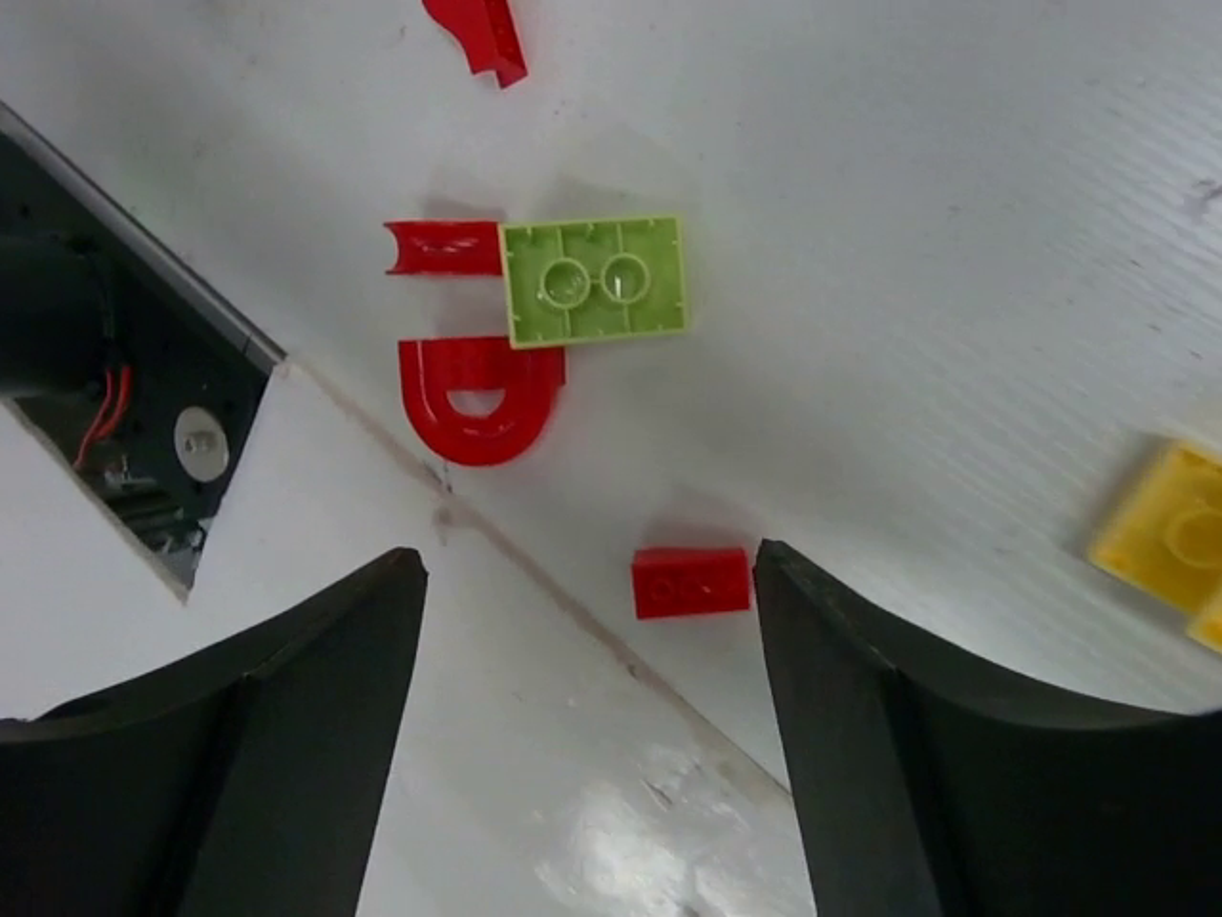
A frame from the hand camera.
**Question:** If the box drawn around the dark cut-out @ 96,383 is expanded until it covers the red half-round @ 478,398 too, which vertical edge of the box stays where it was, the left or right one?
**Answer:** left

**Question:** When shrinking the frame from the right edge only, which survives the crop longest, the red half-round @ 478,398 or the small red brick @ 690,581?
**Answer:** the red half-round

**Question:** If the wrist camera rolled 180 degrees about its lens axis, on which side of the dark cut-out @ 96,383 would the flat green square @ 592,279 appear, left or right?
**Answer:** left

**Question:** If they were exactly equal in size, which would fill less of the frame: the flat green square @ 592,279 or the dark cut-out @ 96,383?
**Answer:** the dark cut-out

